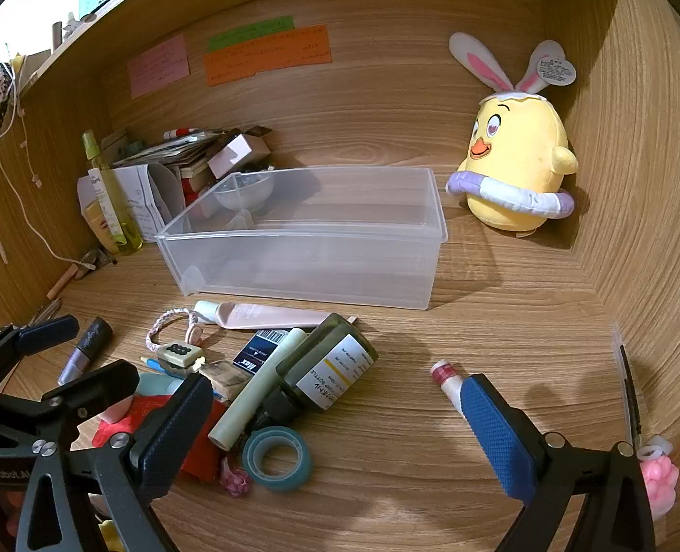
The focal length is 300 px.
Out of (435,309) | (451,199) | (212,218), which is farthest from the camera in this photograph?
(451,199)

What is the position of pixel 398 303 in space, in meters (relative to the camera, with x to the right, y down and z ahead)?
(0.049, 0.023, 0.245)

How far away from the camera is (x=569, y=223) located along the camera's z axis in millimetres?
294

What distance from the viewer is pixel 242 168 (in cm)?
41.2

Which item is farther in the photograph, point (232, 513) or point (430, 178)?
point (430, 178)

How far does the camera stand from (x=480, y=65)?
284 millimetres

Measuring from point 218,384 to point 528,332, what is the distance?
24.6cm

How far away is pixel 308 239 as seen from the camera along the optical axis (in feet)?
0.71

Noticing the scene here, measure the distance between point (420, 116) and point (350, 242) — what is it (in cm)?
29.1

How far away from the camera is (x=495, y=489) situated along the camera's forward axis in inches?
4.74

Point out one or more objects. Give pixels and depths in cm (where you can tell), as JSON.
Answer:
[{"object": "empty clear plastic bin", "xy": [312, 244]}, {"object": "yellow chick plush", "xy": [517, 168], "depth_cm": 25.3}, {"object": "lipstick", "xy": [446, 381], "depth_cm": 17.7}, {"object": "dark green bottle", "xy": [326, 364], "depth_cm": 16.0}, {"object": "teal tape roll", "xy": [278, 458], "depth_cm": 15.4}]

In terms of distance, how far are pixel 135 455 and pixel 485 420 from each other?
0.11 meters

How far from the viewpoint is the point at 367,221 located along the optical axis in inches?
14.61

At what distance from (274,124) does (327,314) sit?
1.116 feet

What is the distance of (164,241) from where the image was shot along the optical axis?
0.806 ft

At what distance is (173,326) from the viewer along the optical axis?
0.26m

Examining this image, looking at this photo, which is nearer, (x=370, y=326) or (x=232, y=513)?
(x=232, y=513)

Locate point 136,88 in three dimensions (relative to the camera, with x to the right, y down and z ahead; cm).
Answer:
(-38.5, -36.9, 37.8)
